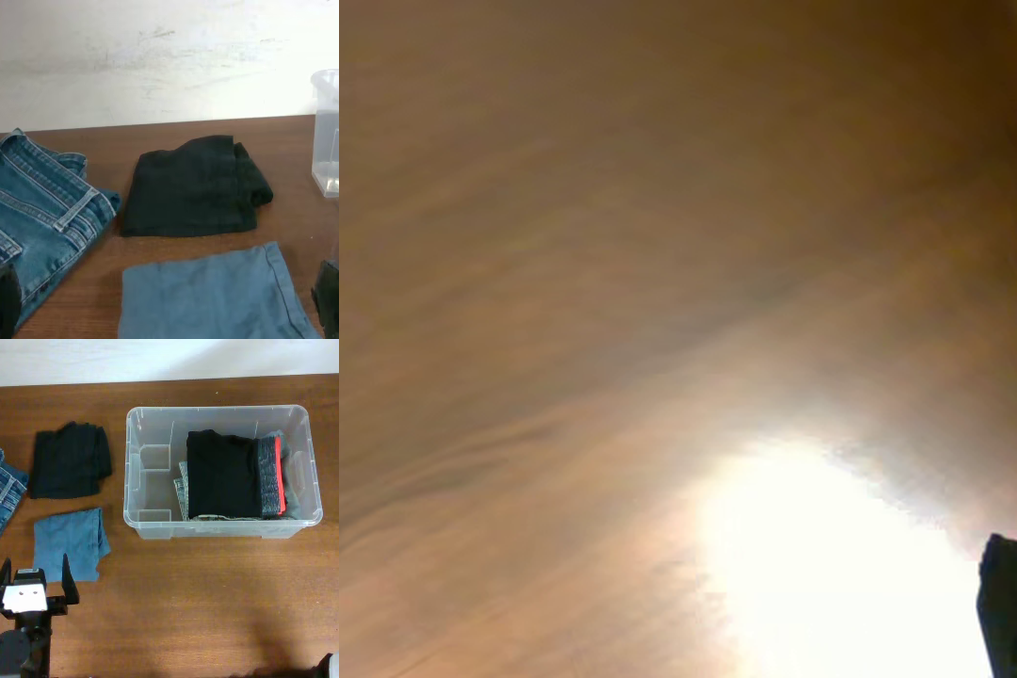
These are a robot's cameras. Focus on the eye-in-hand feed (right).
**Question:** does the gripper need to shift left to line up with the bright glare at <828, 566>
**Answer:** no

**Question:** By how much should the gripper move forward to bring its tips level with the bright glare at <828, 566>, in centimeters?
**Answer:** 22.6

